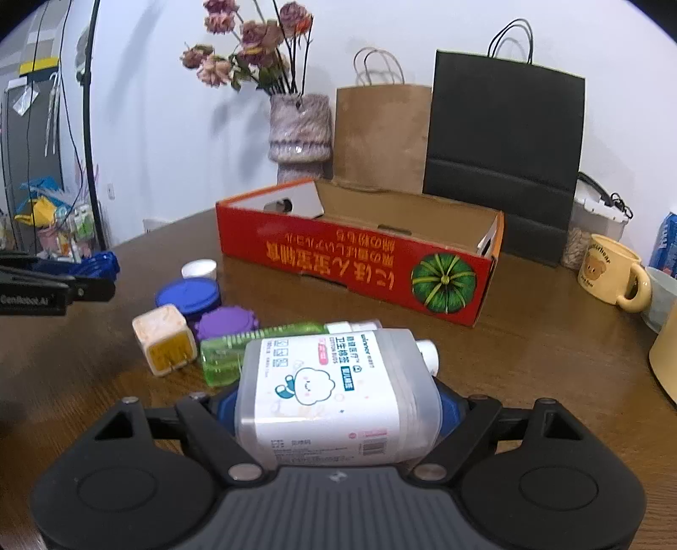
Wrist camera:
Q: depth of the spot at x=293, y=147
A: Roughly 561 millimeters
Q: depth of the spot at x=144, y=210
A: Roughly 1130 millimeters
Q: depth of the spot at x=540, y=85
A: Roughly 314 millimeters
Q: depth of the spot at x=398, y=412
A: Roughly 105 millimeters
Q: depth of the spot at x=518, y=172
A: Roughly 400 millimeters
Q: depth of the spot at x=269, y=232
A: Roughly 337 millimeters
